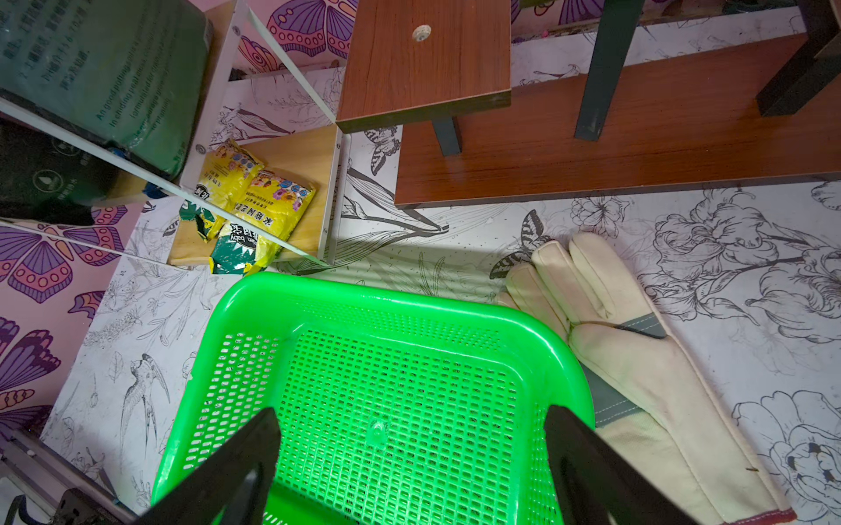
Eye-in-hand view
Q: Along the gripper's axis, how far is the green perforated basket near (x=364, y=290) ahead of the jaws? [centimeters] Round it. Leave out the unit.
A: 17
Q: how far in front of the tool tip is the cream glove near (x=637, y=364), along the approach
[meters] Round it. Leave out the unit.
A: 0.13
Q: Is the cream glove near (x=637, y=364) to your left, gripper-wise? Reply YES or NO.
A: NO
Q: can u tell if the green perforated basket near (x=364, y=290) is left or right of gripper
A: left
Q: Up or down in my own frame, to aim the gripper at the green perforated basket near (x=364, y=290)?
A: down
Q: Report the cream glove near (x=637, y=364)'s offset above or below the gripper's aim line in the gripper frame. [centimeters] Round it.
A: 11 down
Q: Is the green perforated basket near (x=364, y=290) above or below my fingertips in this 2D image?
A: above
